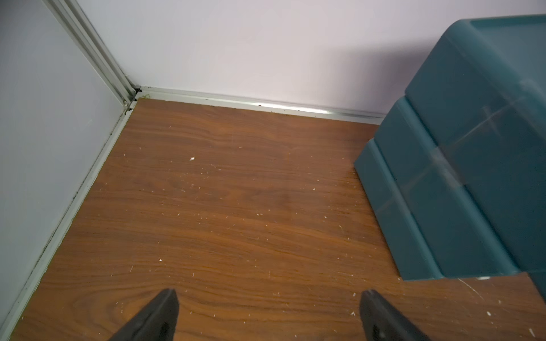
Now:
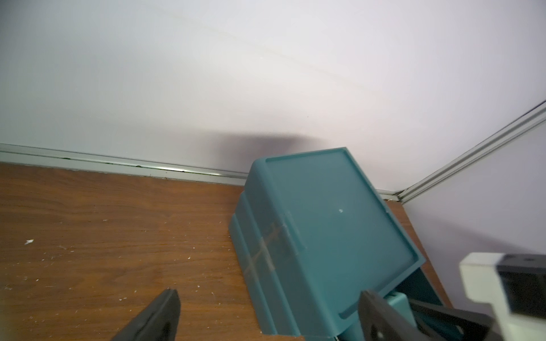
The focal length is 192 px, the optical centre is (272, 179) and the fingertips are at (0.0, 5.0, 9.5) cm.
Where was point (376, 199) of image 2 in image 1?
out of view
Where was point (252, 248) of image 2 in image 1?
[408, 170]
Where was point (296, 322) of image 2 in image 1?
[510, 255]
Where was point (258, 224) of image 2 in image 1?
[429, 131]
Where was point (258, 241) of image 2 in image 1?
[428, 154]
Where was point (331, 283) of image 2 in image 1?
out of view
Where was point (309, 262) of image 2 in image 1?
out of view
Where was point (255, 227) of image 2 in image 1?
[423, 136]
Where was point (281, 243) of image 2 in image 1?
[505, 130]
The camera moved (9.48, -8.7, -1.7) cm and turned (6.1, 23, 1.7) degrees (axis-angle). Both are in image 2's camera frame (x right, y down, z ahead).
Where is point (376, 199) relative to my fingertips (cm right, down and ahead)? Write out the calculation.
In image 1: out of view, so can't triangulate
Depth ~ 29.9 cm
Right of the camera ~ 16.2 cm
Down from the camera ~ 2.8 cm
Offset = (right, down, depth) - fingertips = (16.2, 2.8, 29.9) - (0.0, 5.0, 9.5) = (16.2, -2.2, 20.4) cm
Is that point where the fingertips would close? no
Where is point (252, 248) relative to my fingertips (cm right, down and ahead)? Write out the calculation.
In image 1: (408, 170)
Lens distortion: small
Without the rotation = (408, 170) rotated by (-6.1, -23, -1.7) degrees = (314, 188)
Parallax in x = 314 - 252 = 62 px
Pixels from centre = 314 - 272 = 42 px
Depth = (focal length * move right - pixels from centre * move ahead) / parallax = (192 * 9.48 - 42 * (-1.7)) / 62 = (1820.16 - (-71.4)) / 62 = 1891.56 / 62 = 30.5 cm
Right of the camera ~ -3.3 cm
Down from the camera ~ 10.3 cm
Offset = (right, down, depth) - fingertips = (-3.3, 10.3, 30.5) - (0.0, 5.0, 9.5) = (-3.3, 5.3, 21.0) cm
Is that point where the fingertips would close? no
